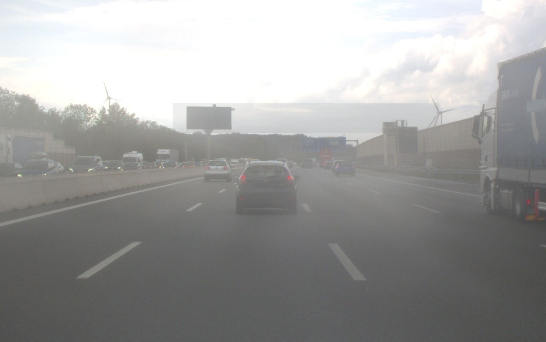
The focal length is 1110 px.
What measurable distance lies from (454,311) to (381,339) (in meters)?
2.00

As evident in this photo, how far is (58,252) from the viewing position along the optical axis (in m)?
17.7

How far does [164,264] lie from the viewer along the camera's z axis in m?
15.8

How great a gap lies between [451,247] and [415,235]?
2.96 metres

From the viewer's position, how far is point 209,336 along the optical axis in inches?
371

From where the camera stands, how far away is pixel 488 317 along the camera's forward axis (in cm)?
1064

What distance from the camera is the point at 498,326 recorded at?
1013cm

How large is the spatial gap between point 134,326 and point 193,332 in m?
0.60

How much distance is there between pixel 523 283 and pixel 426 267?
7.01ft

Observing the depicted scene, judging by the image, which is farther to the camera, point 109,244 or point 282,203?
point 282,203

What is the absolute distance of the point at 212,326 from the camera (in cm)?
1008

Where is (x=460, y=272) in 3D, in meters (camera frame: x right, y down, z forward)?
(2.53, 1.36, 15.02)

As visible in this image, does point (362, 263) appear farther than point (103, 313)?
Yes

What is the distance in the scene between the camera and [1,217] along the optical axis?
2701cm

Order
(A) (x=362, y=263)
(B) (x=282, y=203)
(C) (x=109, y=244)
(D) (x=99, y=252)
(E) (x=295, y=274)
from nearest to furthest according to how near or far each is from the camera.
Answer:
(E) (x=295, y=274) < (A) (x=362, y=263) < (D) (x=99, y=252) < (C) (x=109, y=244) < (B) (x=282, y=203)

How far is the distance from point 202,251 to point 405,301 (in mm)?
6483

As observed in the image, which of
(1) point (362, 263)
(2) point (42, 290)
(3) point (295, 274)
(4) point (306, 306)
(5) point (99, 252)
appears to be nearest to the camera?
(4) point (306, 306)

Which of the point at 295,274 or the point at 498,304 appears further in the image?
the point at 295,274

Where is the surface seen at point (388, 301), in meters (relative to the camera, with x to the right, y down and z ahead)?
(1.22, 1.37, 11.74)

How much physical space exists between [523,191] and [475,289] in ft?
50.4

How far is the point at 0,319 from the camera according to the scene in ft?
34.2

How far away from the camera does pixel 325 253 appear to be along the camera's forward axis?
1766cm

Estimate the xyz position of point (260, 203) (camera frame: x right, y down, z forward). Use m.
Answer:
(-0.33, 0.83, 28.38)
